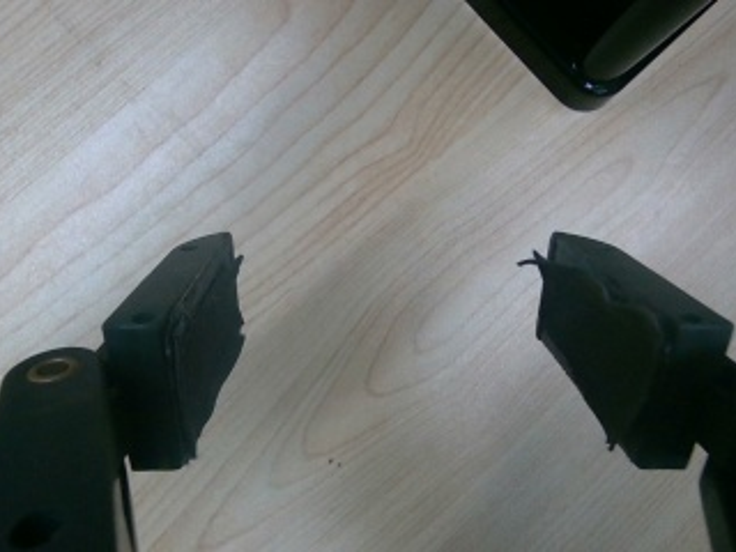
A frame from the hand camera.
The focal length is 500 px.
In this photo, of the point at <56, 399> and the point at <369, 100>, the one closer to the camera is the point at <56, 399>.
In this photo, of the point at <624, 274> and the point at <125, 219>, the one closer to the camera is the point at <624, 274>.
In this photo, of the point at <560, 97> and the point at <162, 320>, the one closer to the camera is the point at <162, 320>.
The point at <295, 164> lies at roughly 17.5 centimetres from the camera.
The distance from the point at <624, 274> to the point at <56, 399> is 9.1 centimetres.
